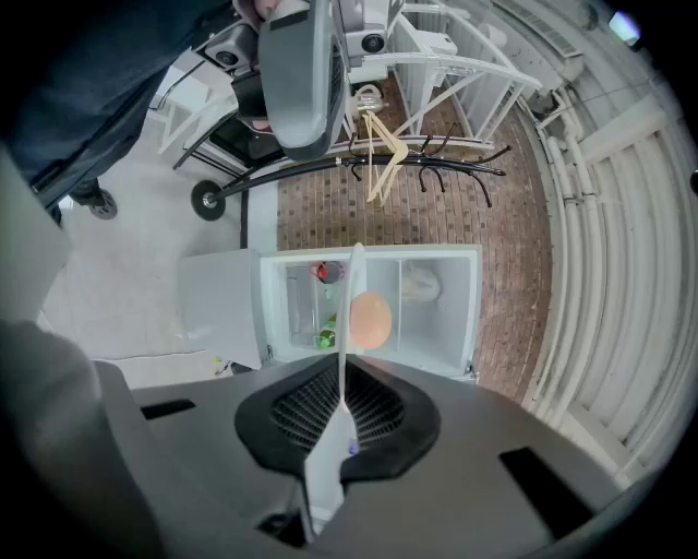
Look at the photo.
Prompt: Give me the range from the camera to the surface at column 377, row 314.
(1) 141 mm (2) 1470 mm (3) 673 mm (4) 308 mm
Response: (1)

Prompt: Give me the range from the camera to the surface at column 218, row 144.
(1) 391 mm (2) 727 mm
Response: (2)

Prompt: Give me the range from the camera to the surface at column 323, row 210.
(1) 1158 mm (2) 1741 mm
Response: (1)

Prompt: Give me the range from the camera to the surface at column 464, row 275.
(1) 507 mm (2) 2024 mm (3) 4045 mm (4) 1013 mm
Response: (1)

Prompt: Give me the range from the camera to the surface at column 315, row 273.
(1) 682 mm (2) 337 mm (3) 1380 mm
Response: (1)

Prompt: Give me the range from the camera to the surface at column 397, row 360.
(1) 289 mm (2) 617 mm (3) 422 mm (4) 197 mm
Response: (2)

